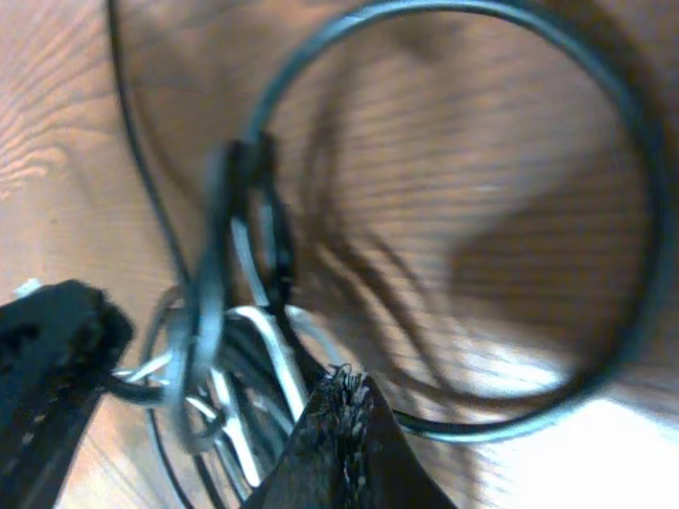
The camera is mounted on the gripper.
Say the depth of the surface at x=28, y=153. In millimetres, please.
373 millimetres
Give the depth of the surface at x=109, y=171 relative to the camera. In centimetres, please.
25.5 centimetres
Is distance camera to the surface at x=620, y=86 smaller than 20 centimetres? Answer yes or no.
Yes
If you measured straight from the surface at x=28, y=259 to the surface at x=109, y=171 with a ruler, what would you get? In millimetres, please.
278 millimetres
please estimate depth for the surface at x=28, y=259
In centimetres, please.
45.6 centimetres
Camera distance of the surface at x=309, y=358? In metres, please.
0.155 metres
